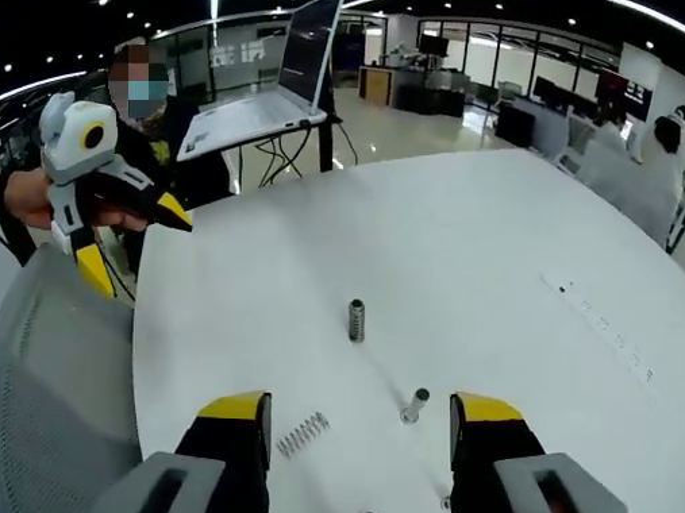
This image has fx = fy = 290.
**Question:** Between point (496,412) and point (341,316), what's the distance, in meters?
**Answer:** 0.252 m

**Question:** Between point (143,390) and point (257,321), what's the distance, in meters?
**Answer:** 0.166 m

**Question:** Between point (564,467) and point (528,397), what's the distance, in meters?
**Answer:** 0.255 m

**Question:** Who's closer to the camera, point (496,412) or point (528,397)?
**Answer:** point (496,412)

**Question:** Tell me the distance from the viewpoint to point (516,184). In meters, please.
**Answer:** 0.618 m

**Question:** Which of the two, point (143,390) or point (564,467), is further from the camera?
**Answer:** point (143,390)

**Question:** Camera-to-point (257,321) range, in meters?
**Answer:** 0.318 m

